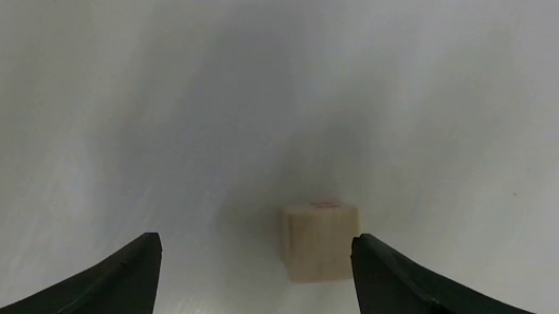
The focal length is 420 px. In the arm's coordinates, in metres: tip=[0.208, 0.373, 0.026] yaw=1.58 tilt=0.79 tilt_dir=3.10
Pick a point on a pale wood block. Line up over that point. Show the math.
Pale wood block: pixel (317, 232)
Spot straight below the gripper: (251, 227)
Gap right in the image ~ 0.025 m
Gap up in the image ~ 0.003 m
Image right, in the arm's axes = (cos(yaw), sin(yaw)) = (cos(1.58), sin(1.58)) = (-0.009, 1.000)
Image up, in the arm's axes = (-sin(yaw), cos(yaw)) = (-1.000, -0.009)
Move = gap right * image right + gap up * image up = 0.025 * (-0.009, 1.000) + 0.003 * (-1.000, -0.009) = (-0.003, 0.025) m
Goal = tip + move = (0.208, 0.373) + (-0.003, 0.025) = (0.205, 0.398) m
Length of the move = sqrt((-0.003)**2 + 0.025**2) = 0.025 m
Lined up already (within 0.02 m)? 0.025 >= 0.02, so no
